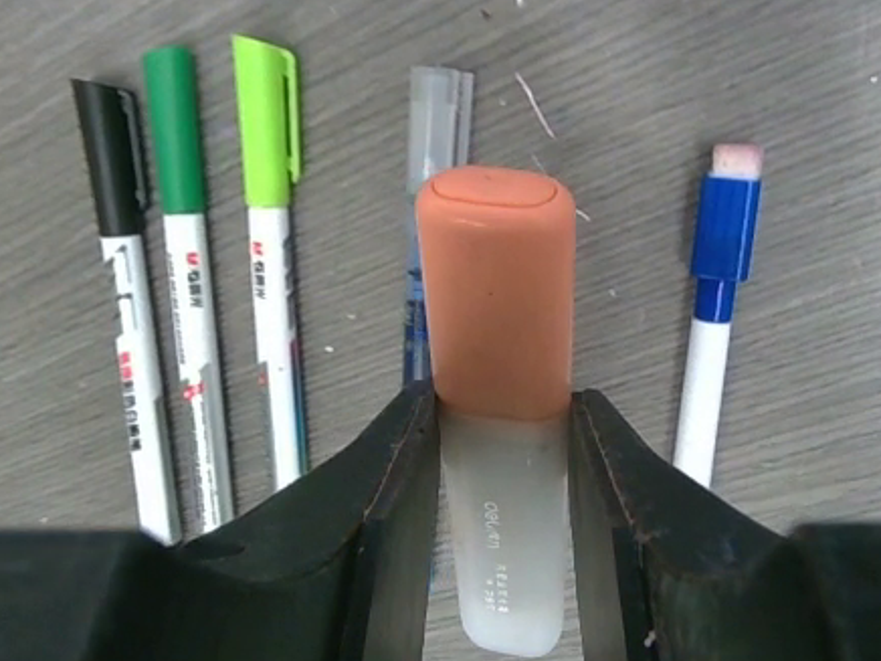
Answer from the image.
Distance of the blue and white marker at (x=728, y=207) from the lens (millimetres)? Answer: About 173 mm
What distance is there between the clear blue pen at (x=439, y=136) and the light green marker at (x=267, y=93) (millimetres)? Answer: About 44 mm
